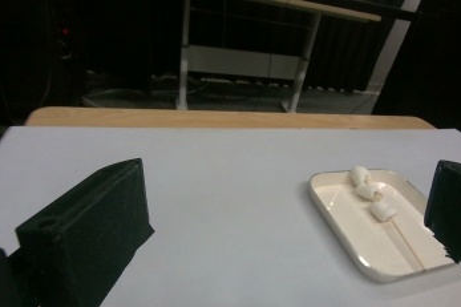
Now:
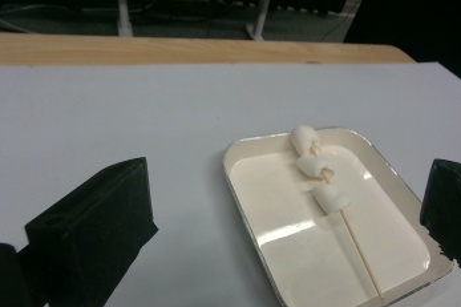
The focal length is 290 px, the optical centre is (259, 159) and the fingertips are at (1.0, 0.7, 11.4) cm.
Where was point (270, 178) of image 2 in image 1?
[339, 199]
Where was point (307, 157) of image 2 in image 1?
[363, 185]
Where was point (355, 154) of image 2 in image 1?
[394, 188]
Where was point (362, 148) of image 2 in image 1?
[399, 183]
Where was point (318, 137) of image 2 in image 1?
[369, 173]
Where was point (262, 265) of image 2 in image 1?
[346, 247]
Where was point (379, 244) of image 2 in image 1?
[420, 242]
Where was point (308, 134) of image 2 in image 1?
[362, 171]
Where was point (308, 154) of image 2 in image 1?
[364, 184]
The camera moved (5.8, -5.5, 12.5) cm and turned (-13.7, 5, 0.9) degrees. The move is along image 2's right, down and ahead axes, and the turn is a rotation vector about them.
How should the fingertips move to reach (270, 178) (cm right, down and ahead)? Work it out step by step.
Same point in image 1: (339, 199)
Lens distortion: small
Corrected for the turn = (339, 199) rotated by (13.7, -5, -0.9) degrees = (312, 128)
Shift in y = 128 - 178 = -50 px
Pixels from centre = 128 - 159 = -31 px
Depth = (focal length × move down - pixels from centre × move ahead) / shift = (290 × (-5.5) - (-31) × 12.5) / (-50) = (-1595 - (-387.5)) / (-50) = -1207.5 / (-50) = 24.1 cm
Right of the camera = (x - centre x) × depth / focal length = (270 - 259) × 24.1 / 290 = 0.9 cm
Down from the camera = (y - centre y) × depth / focal length = (178 - 159) × 24.1 / 290 = 1.6 cm
Offset = (right, down, depth) - fingertips = (0.9, 1.6, 24.1) - (1.0, 0.7, 11.4) = (-0.1, 0.9, 12.7) cm
Would closing now pinch that exact spot? no
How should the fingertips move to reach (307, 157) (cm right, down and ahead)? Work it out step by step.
Same point in image 1: (363, 185)
Lens distortion: small
Corrected for the turn = (363, 185) rotated by (13.7, -5, -0.9) degrees = (336, 114)
Shift in y = 114 - 157 = -43 px
Pixels from centre = 114 - 159 = -45 px
Depth = (focal length × move down - pixels from centre × move ahead) / shift = (290 × (-5.5) - (-45) × 12.5) / (-43) = (-1595 - (-562.5)) / (-43) = -1032.5 / (-43) = 24.0 cm
Right of the camera = (x - centre x) × depth / focal length = (307 - 259) × 24.0 / 290 = 4.0 cm
Down from the camera = (y - centre y) × depth / focal length = (157 - 159) × 24.0 / 290 = -0.2 cm
Offset = (right, down, depth) - fingertips = (4.0, -0.2, 24.0) - (1.0, 0.7, 11.4) = (3.0, -0.9, 12.6) cm
Would closing now pinch that exact spot? no
